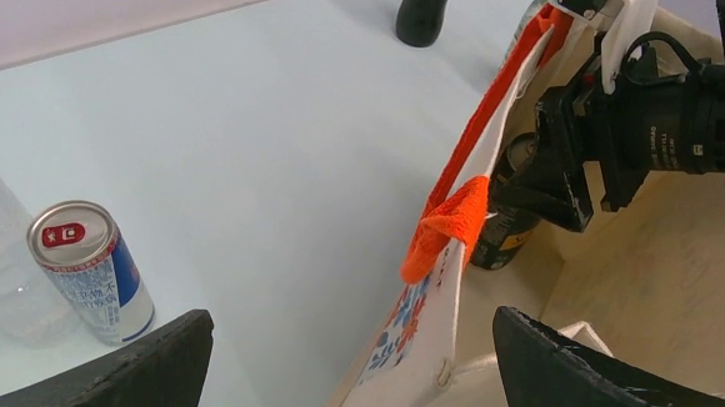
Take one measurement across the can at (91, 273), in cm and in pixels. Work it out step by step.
Physical size ≈ 5.1 cm
Endpoints: (63, 295), (126, 248)
Size in the image = √((126 − 63)² + (295 − 248)²) = 79 px
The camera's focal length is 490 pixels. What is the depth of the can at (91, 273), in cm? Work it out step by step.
Distance from the camera = focal length × physical size / size in the image = 490 × 5.1 / 79 = 31.6 cm
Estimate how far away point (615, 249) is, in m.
0.418
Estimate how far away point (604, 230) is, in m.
0.441
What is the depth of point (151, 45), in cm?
60.1
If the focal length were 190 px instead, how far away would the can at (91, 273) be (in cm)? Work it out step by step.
Distance from the camera = focal length × physical size / size in the image = 190 × 5.1 / 79 = 12.3 cm
